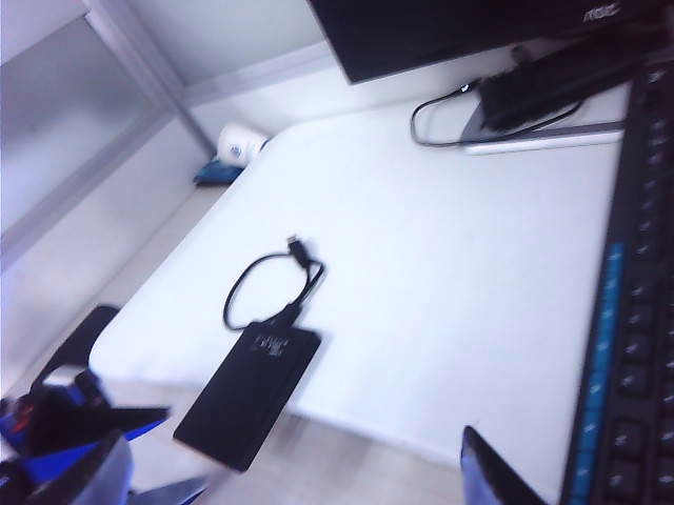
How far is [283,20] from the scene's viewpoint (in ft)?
2.238

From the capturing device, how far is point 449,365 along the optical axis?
0.324 m

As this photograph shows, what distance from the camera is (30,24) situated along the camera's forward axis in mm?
705

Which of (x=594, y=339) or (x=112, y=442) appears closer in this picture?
(x=112, y=442)

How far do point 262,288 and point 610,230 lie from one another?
315 millimetres

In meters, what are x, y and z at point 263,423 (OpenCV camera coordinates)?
(-0.058, 0.126, 0.350)

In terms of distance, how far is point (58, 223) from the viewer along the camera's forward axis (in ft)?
2.444

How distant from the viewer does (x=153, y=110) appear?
88.5cm

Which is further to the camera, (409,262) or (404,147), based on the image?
(404,147)

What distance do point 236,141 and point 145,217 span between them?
21.6cm

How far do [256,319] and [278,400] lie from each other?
0.373 feet

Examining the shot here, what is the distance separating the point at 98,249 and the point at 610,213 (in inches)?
29.40

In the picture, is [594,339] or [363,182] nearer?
[594,339]

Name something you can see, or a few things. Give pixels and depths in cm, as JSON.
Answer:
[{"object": "white raised board", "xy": [442, 274], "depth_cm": 38.9}]

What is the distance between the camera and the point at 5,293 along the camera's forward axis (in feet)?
2.264

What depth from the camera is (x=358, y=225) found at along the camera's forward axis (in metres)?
0.493

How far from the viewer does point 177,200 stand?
2.968ft

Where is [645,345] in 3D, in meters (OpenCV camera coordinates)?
(0.157, 0.049, 0.251)
